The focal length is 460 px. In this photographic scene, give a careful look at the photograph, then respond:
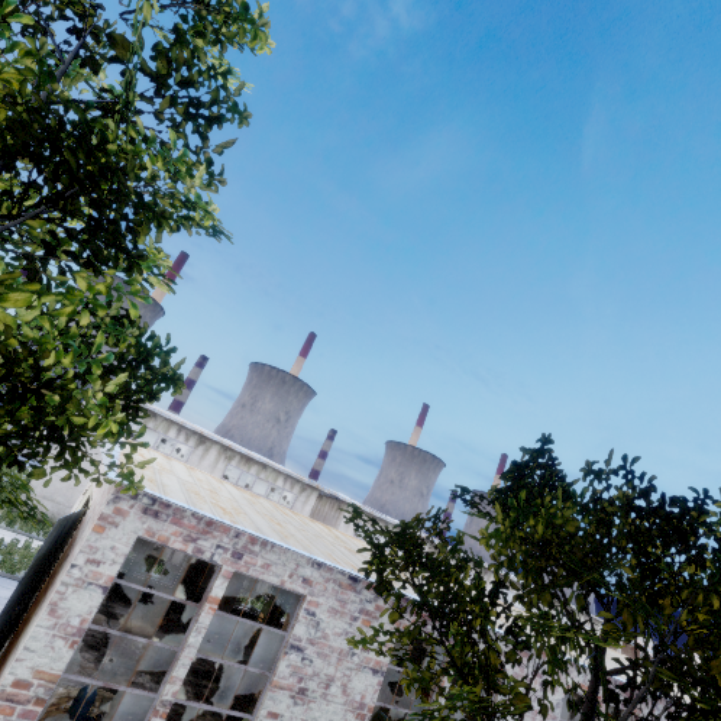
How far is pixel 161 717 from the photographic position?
8.29 m

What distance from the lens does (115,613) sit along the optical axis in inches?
676

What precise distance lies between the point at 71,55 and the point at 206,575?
19837 millimetres

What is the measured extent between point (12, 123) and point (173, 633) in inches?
744

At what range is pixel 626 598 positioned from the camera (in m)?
5.24

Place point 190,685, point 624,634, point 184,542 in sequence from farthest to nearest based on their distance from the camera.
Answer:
1. point 190,685
2. point 184,542
3. point 624,634

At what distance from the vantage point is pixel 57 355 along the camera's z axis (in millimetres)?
5295

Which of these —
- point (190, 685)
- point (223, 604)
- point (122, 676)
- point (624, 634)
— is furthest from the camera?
point (223, 604)

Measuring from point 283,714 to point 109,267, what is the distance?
30.2 ft

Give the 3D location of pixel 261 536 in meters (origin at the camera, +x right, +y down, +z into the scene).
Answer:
(-1.99, 3.54, 9.36)

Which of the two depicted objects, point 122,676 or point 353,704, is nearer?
point 353,704

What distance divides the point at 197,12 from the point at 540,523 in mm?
7492

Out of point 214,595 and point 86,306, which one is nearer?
point 86,306

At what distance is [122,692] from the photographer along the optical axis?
12.0 metres

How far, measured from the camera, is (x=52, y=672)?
764cm

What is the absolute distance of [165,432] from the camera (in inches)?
1159

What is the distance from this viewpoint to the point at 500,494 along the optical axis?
8.56m

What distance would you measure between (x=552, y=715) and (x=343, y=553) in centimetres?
746

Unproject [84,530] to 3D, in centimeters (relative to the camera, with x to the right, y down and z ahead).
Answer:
(-537, 332, 910)

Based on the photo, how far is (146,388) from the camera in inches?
273

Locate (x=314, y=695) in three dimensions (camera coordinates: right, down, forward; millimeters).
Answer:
(-942, 6966, 9658)

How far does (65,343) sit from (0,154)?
7.57 feet

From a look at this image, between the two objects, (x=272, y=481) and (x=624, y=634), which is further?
(x=272, y=481)
